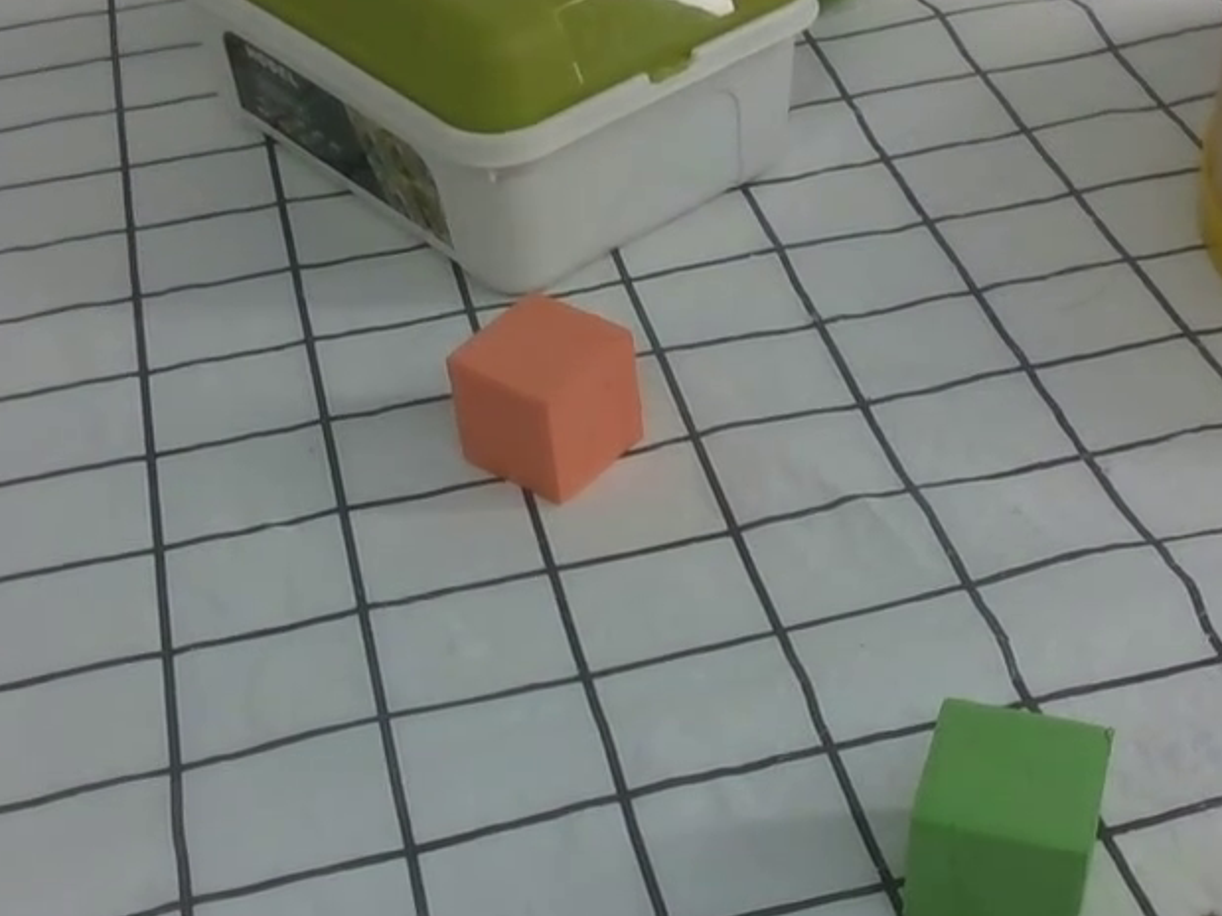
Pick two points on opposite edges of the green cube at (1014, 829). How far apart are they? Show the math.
True size ≈ 3.4 cm
Endpoints: (915, 809), (1095, 846)
Size in pixels = √((1095 − 915)² + (846 − 809)²) = 184 px
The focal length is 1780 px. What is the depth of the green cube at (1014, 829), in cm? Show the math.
Distance from the camera = focal length × true size ÷ size in pixels = 1780 × 3.4 ÷ 184 = 32.9 cm
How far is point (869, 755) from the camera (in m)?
0.40
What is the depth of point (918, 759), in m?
0.40
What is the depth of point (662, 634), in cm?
42.9
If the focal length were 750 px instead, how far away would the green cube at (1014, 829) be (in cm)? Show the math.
Distance from the camera = focal length × true size ÷ size in pixels = 750 × 3.4 ÷ 184 = 13.9 cm
